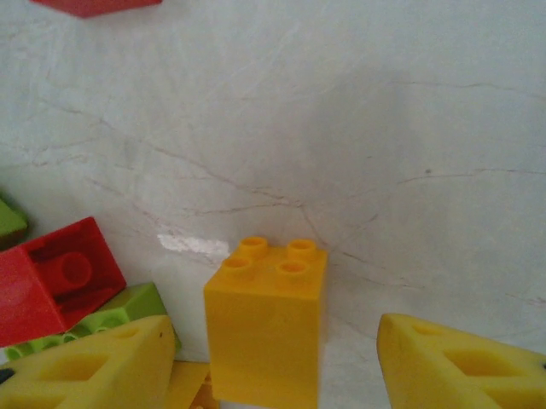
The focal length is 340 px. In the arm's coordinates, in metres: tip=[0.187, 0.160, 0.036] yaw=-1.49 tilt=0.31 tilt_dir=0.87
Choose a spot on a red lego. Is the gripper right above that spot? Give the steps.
Red lego: pixel (60, 276)
Spot straight below the gripper: (274, 331)
Gap right in the image ~ -0.075 m
Gap up in the image ~ 0.007 m
Image right, in the arm's axes = (cos(yaw), sin(yaw)) = (cos(-1.49), sin(-1.49)) = (0.081, -0.997)
Image up, in the arm's axes = (-sin(yaw), cos(yaw)) = (0.997, 0.081)
Move = gap right * image right + gap up * image up = -0.075 * (0.081, -0.997) + 0.007 * (0.997, 0.081) = (0.001, 0.075) m
Target = tip + move = (0.187, 0.160) + (0.001, 0.075) = (0.188, 0.235) m
Distance to move = sqrt(0.001**2 + 0.075**2) = 0.075 m
Lined up (within 0.02 m)? 0.075 >= 0.02, so no
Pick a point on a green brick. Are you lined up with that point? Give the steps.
Green brick: pixel (139, 302)
Spot straight below the gripper: (274, 331)
Gap right in the image ~ -0.056 m
Gap up in the image ~ -0.008 m, after correcting for the viewing angle (in raw pixels, the point is above the landing spot)
Image right, in the arm's axes = (cos(yaw), sin(yaw)) = (cos(-1.49), sin(-1.49)) = (0.081, -0.997)
Image up, in the arm's axes = (-sin(yaw), cos(yaw)) = (0.997, 0.081)
Move = gap right * image right + gap up * image up = -0.056 * (0.081, -0.997) + (-0.008) * (0.997, 0.081) = (-0.013, 0.055) m
Target = tip + move = (0.187, 0.160) + (-0.013, 0.055) = (0.174, 0.215) m
Distance to move = sqrt((-0.013)**2 + 0.055**2) = 0.057 m
Lined up (within 0.02 m)? 0.057 >= 0.02, so no
